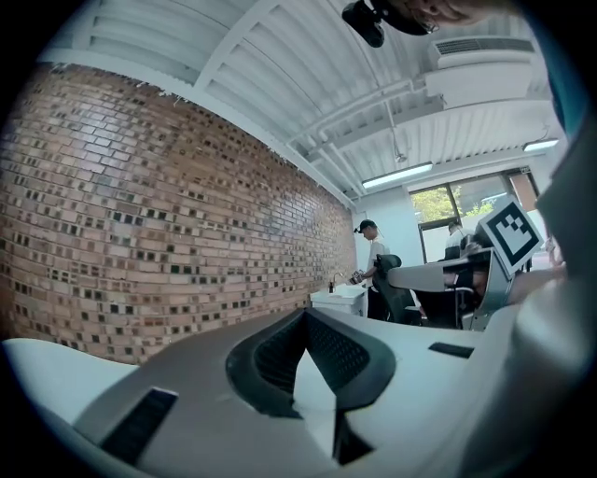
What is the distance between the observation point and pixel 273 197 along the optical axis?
4.586 ft

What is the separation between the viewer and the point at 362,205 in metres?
3.149

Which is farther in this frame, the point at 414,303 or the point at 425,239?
the point at 425,239

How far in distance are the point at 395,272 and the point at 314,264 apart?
5.332 feet

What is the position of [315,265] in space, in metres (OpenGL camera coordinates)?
(0.202, -0.402, -1.760)

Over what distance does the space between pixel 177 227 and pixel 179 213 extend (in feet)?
0.297

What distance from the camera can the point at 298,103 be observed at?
1.293 metres

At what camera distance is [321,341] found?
0.274ft

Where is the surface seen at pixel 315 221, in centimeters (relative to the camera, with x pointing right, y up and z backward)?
(22.0, 16.9, -194.2)

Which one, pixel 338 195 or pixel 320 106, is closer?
pixel 320 106

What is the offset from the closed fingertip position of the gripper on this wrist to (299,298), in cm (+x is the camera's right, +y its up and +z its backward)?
(-0.7, -63.8, -132.9)

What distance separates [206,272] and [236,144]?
1129 mm

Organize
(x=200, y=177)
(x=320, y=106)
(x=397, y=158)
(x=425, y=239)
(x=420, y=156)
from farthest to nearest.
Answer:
(x=425, y=239) > (x=420, y=156) > (x=397, y=158) > (x=320, y=106) > (x=200, y=177)

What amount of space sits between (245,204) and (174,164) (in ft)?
2.013

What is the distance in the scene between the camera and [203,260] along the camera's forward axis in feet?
2.646

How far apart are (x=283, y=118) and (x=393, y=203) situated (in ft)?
8.710

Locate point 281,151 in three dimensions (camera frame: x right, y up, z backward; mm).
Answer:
(-228, 1009, -1589)

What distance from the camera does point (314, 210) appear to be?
198.3 centimetres

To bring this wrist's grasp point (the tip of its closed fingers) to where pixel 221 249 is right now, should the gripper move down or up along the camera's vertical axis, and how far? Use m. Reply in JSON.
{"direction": "down", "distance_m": 0.058}

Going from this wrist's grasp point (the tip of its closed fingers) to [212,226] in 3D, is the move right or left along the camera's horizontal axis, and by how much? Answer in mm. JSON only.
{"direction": "left", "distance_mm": 612}

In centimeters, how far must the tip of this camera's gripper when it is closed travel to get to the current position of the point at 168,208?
100.7

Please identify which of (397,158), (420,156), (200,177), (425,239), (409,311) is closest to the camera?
(409,311)

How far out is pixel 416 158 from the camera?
78.96 inches

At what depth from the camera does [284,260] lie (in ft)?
4.508

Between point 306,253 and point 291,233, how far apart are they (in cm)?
32.1

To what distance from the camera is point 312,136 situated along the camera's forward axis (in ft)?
5.532

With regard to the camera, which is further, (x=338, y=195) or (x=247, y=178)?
(x=338, y=195)
